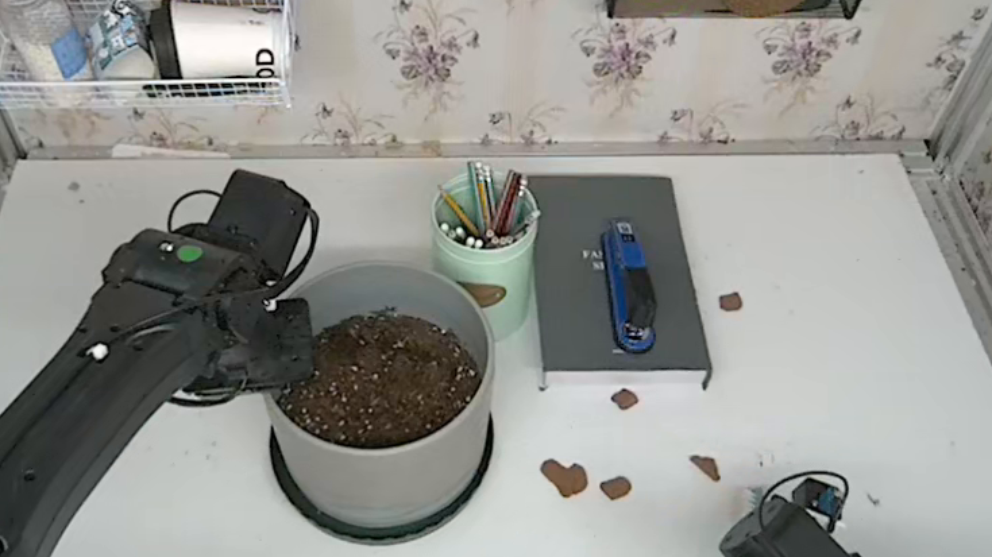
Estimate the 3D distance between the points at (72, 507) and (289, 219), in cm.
25.7
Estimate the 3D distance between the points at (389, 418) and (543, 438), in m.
0.188
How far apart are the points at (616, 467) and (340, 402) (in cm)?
27.9
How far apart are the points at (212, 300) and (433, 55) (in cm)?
66.4
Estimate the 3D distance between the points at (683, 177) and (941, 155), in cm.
34.5
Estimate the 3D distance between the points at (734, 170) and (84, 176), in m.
0.808
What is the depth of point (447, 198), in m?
0.991
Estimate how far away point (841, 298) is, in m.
1.088
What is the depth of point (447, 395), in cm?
89.6
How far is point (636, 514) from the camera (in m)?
0.929
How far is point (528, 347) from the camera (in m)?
1.058
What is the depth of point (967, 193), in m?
1.249
